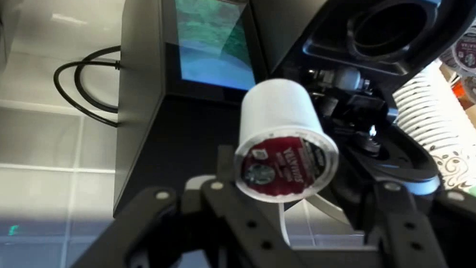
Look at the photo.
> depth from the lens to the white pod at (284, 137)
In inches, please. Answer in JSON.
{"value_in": 5.8}
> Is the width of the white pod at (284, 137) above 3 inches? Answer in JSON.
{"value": false}
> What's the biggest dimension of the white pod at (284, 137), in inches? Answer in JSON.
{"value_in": 2.4}
